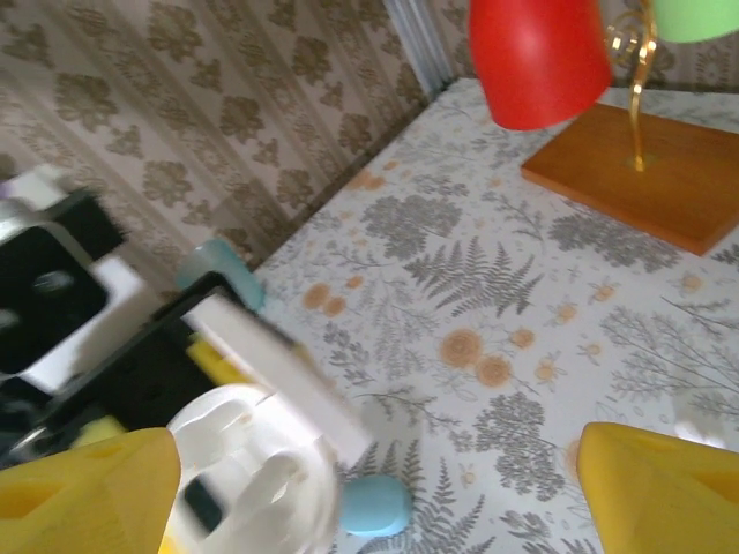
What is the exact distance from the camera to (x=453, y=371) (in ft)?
1.336

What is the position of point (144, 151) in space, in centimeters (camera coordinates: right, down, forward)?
(-30.8, -16.9, 60.4)

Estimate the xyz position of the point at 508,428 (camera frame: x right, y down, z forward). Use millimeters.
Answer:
(106, 119, 351)

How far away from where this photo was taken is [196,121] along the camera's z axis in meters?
0.626

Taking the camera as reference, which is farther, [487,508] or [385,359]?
[385,359]

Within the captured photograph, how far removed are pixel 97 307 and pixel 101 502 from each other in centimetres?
9.9

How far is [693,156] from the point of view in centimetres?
41.0

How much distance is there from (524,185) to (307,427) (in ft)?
1.532

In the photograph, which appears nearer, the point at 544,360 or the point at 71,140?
the point at 544,360

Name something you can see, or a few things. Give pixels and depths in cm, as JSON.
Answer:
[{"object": "light blue pebble case", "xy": [375, 503], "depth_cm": 33.6}]

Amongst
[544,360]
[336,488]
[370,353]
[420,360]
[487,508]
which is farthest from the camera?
[370,353]

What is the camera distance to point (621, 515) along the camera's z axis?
7.9 centimetres

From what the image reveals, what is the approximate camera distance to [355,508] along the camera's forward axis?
0.340 meters

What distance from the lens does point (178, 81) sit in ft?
1.953

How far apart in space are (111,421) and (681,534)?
0.498ft

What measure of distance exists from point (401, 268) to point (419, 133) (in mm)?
278

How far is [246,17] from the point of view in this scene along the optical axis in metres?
0.612

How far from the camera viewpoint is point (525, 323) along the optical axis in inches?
15.84
